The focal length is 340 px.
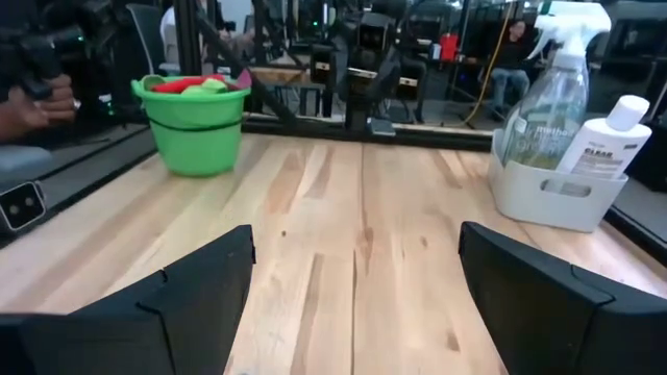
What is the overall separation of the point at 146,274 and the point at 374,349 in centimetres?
22.7

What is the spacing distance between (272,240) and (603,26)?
505mm

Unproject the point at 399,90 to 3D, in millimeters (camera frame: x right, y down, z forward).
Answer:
(110, -157, 559)

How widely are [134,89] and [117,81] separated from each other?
43.3 cm

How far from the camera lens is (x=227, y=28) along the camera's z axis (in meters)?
1.886

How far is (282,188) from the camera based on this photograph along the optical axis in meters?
0.516

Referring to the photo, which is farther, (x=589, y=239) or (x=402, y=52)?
(x=402, y=52)

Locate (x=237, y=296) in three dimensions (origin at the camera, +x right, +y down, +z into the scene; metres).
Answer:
(-0.026, 0.030, 0.091)

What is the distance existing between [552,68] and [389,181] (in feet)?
0.920

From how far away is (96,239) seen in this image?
0.374 meters

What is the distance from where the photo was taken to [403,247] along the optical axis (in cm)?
39.7

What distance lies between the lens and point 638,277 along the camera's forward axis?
0.371 m

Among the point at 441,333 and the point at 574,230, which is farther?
the point at 574,230

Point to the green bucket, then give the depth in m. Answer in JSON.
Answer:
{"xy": [193, 135], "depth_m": 0.481}

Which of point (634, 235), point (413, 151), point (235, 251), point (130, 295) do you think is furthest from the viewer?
point (413, 151)

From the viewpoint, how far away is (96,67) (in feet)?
2.397

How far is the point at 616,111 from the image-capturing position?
0.360 meters

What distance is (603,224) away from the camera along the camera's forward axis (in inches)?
18.70
